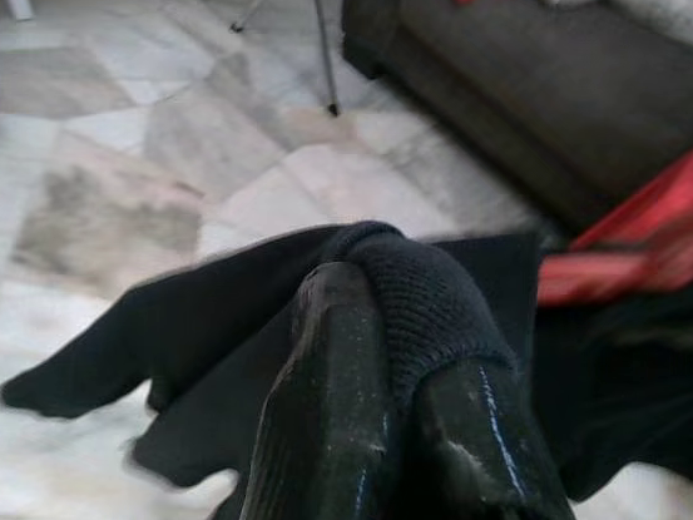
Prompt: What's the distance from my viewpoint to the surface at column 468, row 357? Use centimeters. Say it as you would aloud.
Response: Six centimetres

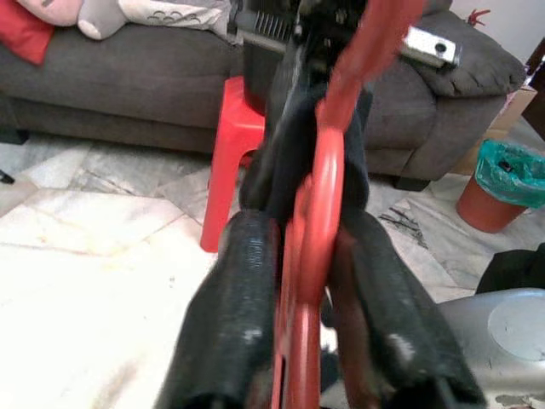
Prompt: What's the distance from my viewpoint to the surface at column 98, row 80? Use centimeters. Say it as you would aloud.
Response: One hundred one centimetres

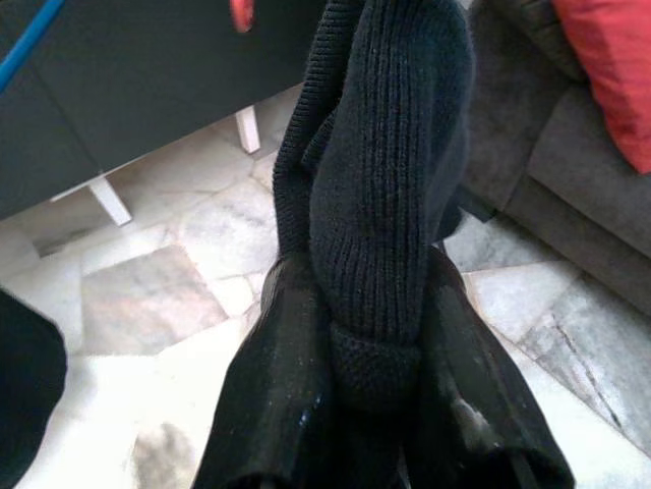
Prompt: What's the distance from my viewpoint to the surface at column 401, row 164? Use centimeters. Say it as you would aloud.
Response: Six centimetres

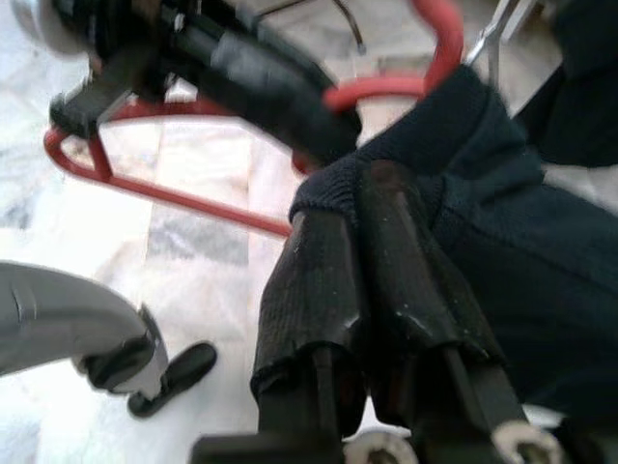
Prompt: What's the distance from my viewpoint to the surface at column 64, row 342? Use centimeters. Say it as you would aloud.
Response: Thirty-four centimetres

